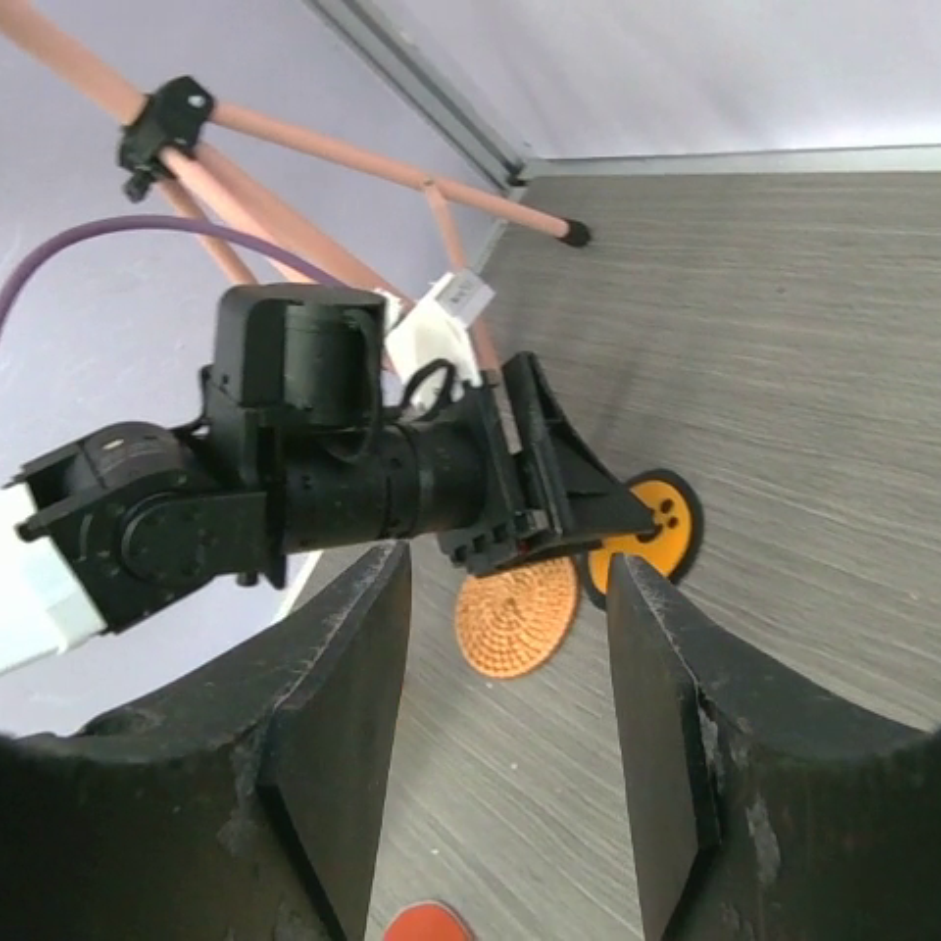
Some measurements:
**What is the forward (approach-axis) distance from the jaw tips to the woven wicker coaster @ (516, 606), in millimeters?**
197 millimeters

